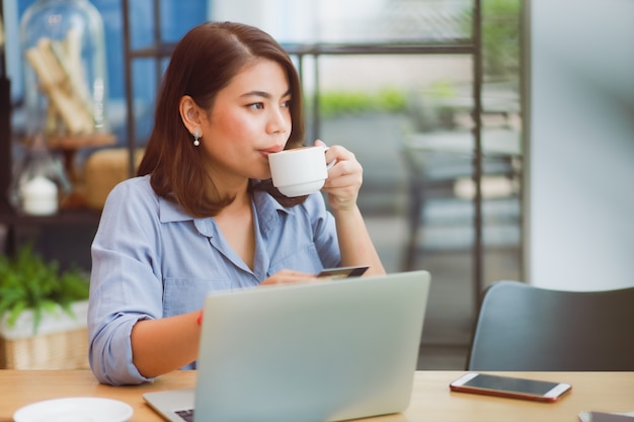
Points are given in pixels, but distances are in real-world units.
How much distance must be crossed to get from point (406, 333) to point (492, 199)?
2.74 meters

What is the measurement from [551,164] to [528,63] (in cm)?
35

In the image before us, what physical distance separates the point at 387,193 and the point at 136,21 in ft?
4.28

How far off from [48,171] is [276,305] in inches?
95.3

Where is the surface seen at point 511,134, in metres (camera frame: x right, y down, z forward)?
(0.76, -0.30, 3.60)

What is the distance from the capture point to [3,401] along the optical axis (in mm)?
1354

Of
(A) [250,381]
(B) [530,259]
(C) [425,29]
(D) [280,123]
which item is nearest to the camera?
(A) [250,381]

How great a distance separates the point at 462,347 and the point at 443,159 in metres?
0.80

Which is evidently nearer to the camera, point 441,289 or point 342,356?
point 342,356

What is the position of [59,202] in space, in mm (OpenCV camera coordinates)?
(-915, -29, 3299)

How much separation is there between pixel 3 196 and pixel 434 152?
1.76 metres

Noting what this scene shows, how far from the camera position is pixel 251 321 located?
43.1 inches

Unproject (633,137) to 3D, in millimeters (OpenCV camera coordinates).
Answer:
(1047, -245, 3074)

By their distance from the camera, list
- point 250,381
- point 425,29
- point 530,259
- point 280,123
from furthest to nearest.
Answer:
point 425,29 → point 530,259 → point 280,123 → point 250,381

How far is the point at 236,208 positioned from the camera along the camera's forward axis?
182cm

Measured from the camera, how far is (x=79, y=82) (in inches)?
127

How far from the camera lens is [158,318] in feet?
5.12

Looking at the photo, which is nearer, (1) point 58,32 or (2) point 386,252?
(1) point 58,32

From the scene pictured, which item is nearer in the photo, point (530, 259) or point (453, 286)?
point (530, 259)

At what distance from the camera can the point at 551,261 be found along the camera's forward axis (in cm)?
312

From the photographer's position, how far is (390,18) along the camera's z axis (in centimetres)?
381

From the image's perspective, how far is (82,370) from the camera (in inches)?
61.1

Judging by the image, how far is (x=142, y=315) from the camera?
1.53 metres
